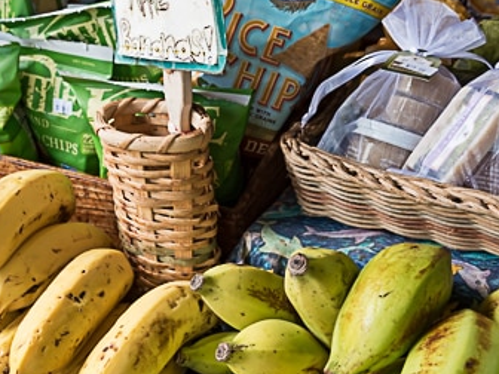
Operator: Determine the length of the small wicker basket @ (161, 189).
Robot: It's about 13.4 cm long.
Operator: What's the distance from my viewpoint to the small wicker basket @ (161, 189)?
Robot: 59.5 cm, roughly.
